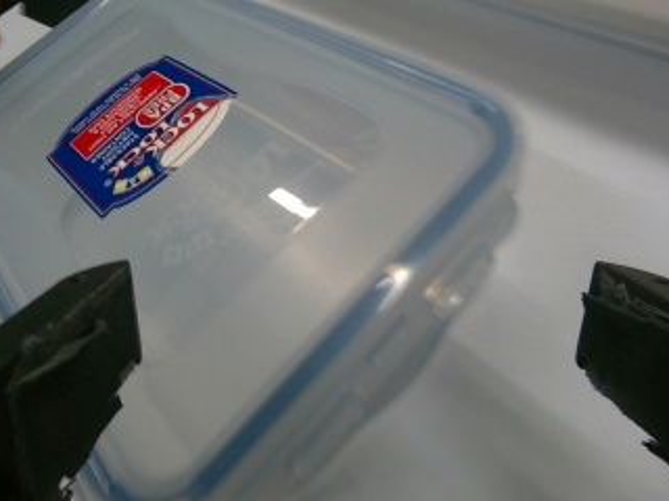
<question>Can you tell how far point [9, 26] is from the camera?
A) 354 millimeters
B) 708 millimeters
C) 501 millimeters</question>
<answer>A</answer>
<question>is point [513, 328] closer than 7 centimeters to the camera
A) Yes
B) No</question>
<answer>B</answer>
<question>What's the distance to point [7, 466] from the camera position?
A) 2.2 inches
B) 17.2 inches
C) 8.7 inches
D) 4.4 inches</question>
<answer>A</answer>
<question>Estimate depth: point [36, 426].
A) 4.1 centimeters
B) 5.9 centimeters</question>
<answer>B</answer>
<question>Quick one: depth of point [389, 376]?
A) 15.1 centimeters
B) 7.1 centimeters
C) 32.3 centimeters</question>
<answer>A</answer>
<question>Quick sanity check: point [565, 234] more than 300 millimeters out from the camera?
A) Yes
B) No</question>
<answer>B</answer>
